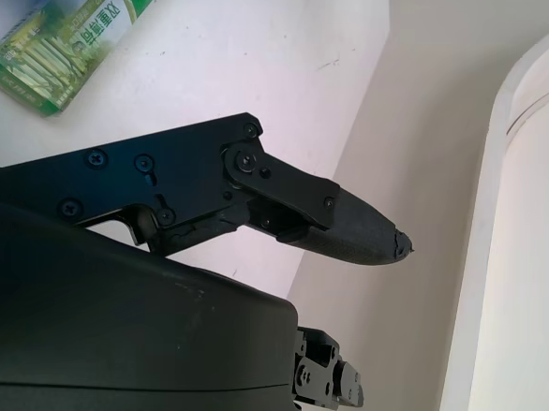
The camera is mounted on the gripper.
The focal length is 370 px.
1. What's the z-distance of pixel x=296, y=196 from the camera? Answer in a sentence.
Pixel x=296, y=196 lies at roughly 0.093 m from the camera.
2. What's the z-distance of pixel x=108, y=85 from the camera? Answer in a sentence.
Pixel x=108, y=85 lies at roughly 0.228 m from the camera.
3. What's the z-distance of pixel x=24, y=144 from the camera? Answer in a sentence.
Pixel x=24, y=144 lies at roughly 0.193 m from the camera.
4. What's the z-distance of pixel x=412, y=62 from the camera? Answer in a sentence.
Pixel x=412, y=62 lies at roughly 0.859 m from the camera.
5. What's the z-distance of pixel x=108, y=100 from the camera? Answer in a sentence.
Pixel x=108, y=100 lies at roughly 0.230 m from the camera.
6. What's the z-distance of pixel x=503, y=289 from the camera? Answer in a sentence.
Pixel x=503, y=289 lies at roughly 0.732 m from the camera.
